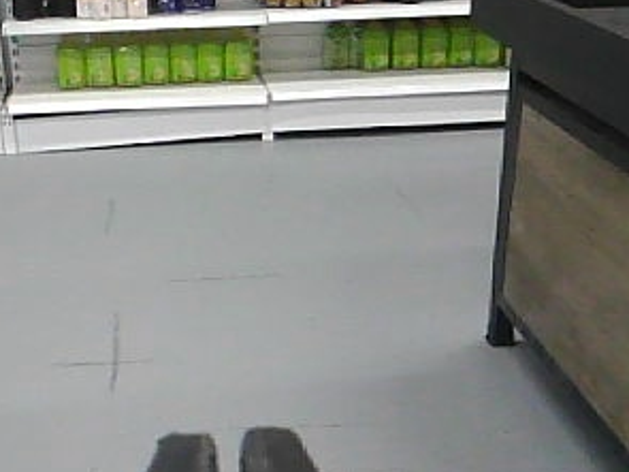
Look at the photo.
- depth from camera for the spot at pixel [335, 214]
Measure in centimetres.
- About 301.6 centimetres.
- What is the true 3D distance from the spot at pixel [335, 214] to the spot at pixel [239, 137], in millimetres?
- About 829 millimetres, straight-line.
